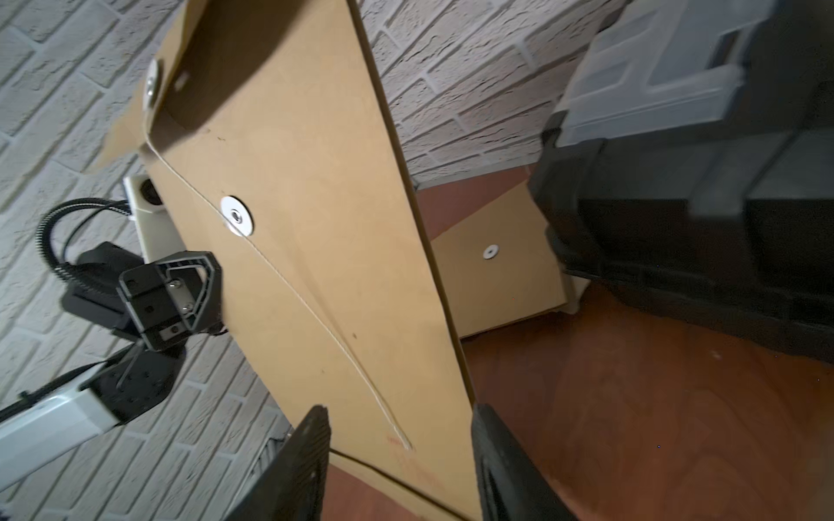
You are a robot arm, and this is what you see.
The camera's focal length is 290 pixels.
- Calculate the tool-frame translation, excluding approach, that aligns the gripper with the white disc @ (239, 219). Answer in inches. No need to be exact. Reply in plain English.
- Move 4 inches to the left and 1 inch up to align with the white disc @ (239, 219).
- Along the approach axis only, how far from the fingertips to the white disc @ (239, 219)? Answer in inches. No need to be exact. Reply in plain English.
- About 4 inches.
